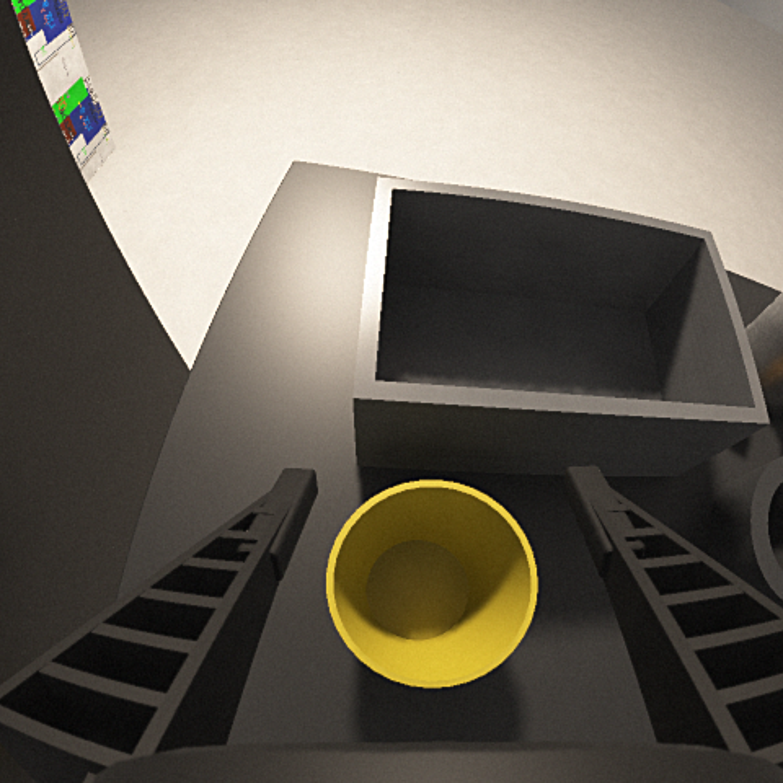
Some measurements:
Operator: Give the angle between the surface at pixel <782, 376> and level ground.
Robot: approx. 89 degrees
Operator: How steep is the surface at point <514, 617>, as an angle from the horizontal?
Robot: approx. 79 degrees
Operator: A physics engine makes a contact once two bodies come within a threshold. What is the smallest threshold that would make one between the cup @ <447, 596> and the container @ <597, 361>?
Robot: approx. 27 mm
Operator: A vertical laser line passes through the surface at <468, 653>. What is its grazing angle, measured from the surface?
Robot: approx. 11 degrees
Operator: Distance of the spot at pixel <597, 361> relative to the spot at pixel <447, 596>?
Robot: approx. 189 mm
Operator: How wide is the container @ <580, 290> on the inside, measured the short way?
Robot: approx. 120 mm
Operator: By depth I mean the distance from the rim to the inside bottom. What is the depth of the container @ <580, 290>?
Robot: approx. 92 mm
